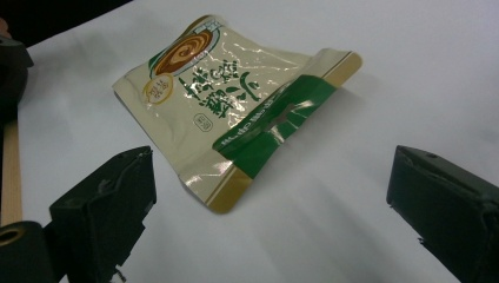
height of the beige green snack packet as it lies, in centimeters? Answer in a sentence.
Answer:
It stands 2.7 cm high.
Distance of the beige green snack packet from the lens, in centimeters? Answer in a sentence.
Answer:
It's 18.7 cm away.
